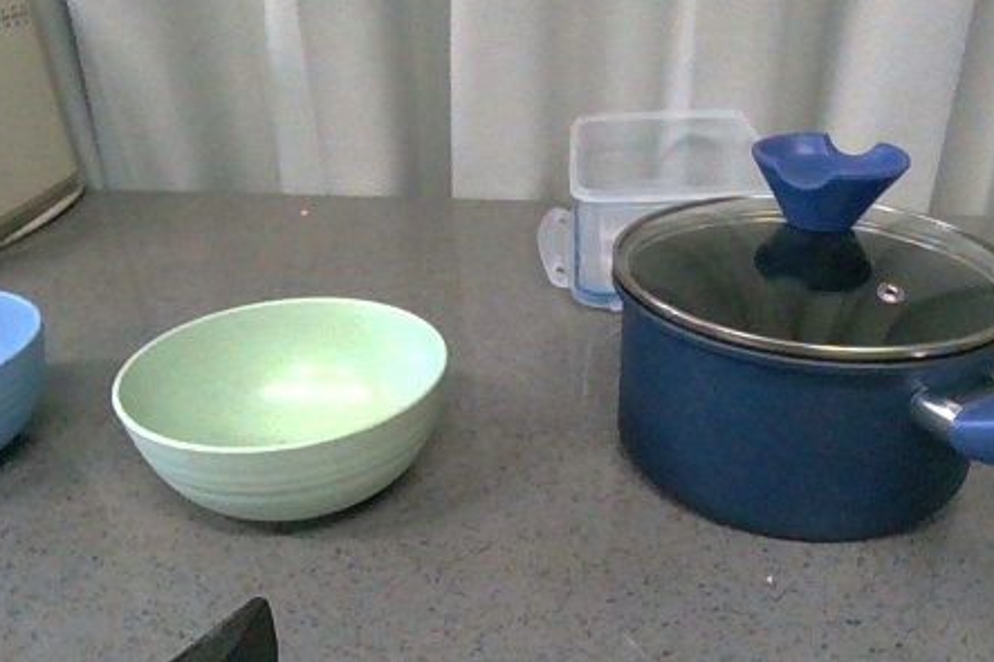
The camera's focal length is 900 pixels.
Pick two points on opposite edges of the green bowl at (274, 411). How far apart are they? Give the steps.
True size ≈ 12.3 cm
Opposite edges: (115, 409), (438, 409)
Size in the image = 438 − 115 = 323 px
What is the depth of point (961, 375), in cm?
31.4
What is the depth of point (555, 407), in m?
0.449
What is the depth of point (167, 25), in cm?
69.4
